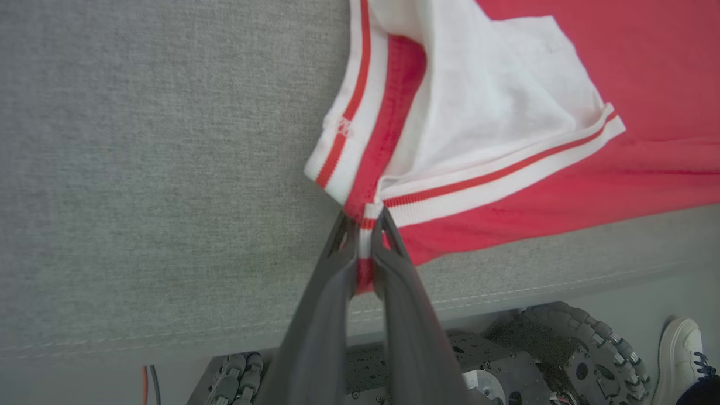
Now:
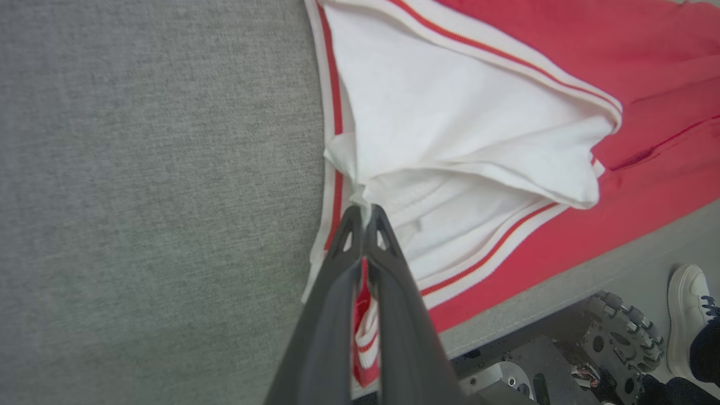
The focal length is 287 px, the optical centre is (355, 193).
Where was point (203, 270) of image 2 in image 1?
[198, 139]
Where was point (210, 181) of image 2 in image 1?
[224, 55]
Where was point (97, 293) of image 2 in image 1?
[94, 135]
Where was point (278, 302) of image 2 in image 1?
[264, 193]
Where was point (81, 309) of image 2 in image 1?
[74, 147]
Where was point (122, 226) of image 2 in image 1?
[133, 76]
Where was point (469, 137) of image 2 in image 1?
[484, 66]
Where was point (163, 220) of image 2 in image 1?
[172, 81]
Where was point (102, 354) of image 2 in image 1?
[83, 198]
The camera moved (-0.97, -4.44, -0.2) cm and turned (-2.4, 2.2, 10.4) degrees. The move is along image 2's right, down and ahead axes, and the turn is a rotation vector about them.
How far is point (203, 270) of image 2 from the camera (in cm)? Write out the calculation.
Same point in image 1: (198, 139)
Lens distortion: small
With the camera's turn undone = (198, 139) rotated by (2.4, -2.2, -10.4) degrees = (174, 156)
Shift in y = 156 − 270 = -114 px
Pixels from centre = 156 − 193 = -37 px
Depth = (focal length × move down − pixels from centre × move ahead) ÷ shift = (287 × (-4.44) − (-37) × (-0.2)) ÷ (-114) = (-1274.28 − 7.4) ÷ (-114) = -1281.68 ÷ (-114) = 11.2 cm
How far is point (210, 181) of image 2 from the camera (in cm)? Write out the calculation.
Same point in image 1: (224, 55)
Lens distortion: small
With the camera's turn undone = (224, 55) rotated by (2.4, -2.2, -10.4) degrees = (183, 65)
Shift in y = 65 − 181 = -116 px
Pixels from centre = 65 − 193 = -128 px
Depth = (focal length × move down − pixels from centre × move ahead) ÷ shift = (287 × (-4.44) − (-128) × (-0.2)) ÷ (-116) = (-1274.28 − 25.6) ÷ (-116) = -1299.88 ÷ (-116) = 11.2 cm
